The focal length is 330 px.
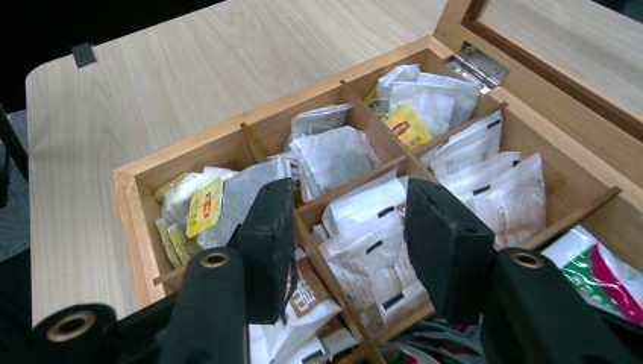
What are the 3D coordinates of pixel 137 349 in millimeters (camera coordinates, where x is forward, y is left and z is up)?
(62, 35, -32)

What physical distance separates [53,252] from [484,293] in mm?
295

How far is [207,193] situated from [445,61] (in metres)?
0.176

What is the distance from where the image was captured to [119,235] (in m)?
0.249

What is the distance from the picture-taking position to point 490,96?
7.76 inches

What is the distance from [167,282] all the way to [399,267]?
0.107m

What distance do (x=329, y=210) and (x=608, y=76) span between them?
31.4 centimetres

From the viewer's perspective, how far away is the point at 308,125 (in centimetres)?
20.2

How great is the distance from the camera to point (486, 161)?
7.65 inches

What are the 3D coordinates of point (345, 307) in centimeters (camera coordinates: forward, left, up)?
(13.9, -1.0, -5.3)

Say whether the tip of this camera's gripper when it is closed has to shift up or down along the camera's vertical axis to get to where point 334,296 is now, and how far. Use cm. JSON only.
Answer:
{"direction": "down", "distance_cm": 4.5}

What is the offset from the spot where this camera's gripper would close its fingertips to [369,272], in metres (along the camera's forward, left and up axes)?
(0.041, -0.014, -0.036)

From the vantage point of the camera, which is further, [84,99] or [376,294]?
[84,99]

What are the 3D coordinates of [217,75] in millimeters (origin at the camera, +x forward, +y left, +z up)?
(347, 109, 112)

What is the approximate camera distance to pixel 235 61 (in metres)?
0.357

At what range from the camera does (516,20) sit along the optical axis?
0.360 meters

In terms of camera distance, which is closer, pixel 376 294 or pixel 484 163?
pixel 376 294

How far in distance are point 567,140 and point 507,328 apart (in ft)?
0.509

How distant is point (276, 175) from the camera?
0.541 feet

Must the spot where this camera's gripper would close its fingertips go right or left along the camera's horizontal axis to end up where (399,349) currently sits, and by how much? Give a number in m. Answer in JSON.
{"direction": "right", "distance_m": 0.021}

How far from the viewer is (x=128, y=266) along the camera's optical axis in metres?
0.235

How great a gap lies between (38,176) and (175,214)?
0.190 metres

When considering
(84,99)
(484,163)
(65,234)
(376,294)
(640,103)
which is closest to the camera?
(376,294)

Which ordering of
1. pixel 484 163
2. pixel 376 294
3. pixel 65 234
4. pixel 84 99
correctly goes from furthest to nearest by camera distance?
pixel 84 99 → pixel 65 234 → pixel 484 163 → pixel 376 294

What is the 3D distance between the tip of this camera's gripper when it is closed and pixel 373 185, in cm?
6.8

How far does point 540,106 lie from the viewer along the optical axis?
18.6 centimetres

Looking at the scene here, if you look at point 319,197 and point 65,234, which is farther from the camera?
point 65,234
